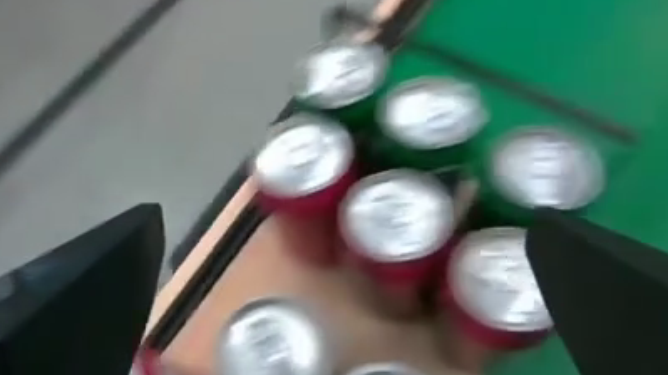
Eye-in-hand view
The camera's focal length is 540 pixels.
If the robot picked up the silver-and-red can @ <399, 215>, which way would it have to carry it in the image to reach the red can @ <496, 320>, down or up? Down
jaws right of the red can @ <496, 320>? Write 1 for yes and 0 for no. 0
Left or right in the image: which way should the silver-and-red can @ <399, 215> be moved to line up with the gripper? Left
Would a 50 mm forward shift leave the gripper's fingertips short of the red can @ <496, 320>? Write 1 for yes and 0 for no. 1
